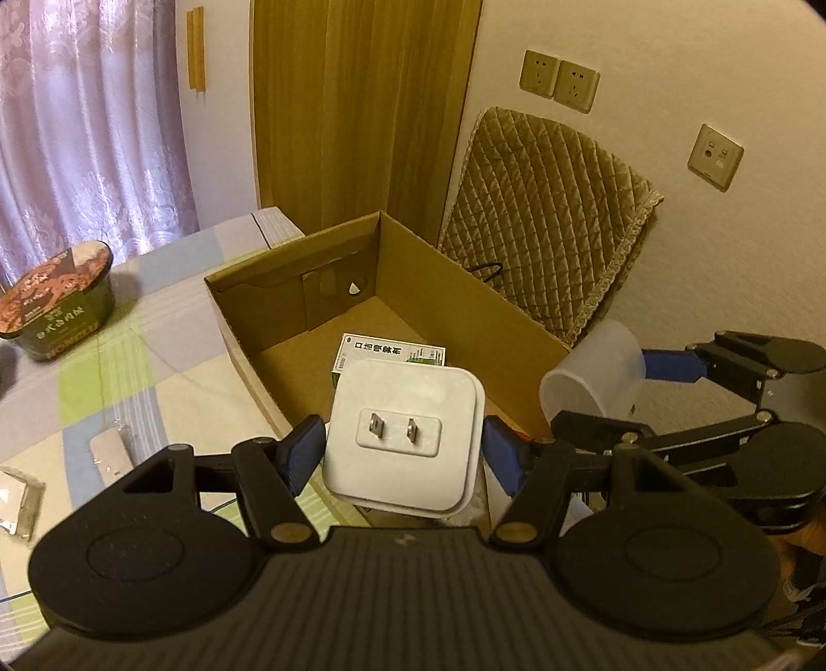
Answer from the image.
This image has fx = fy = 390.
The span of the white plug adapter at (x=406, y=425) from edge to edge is 2.0 inches.
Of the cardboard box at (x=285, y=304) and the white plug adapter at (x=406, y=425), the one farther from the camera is the cardboard box.
